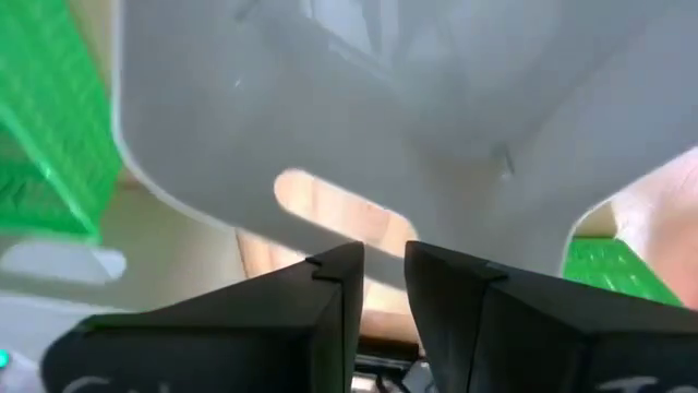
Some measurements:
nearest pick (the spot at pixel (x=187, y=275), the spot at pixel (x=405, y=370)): the spot at pixel (x=187, y=275)
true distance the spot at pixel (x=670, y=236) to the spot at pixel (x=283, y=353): 261 mm
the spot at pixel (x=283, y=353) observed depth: 36 mm
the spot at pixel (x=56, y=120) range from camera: 125 mm
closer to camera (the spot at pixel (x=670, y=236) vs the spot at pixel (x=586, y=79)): the spot at pixel (x=586, y=79)
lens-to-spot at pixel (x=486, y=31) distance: 134 mm
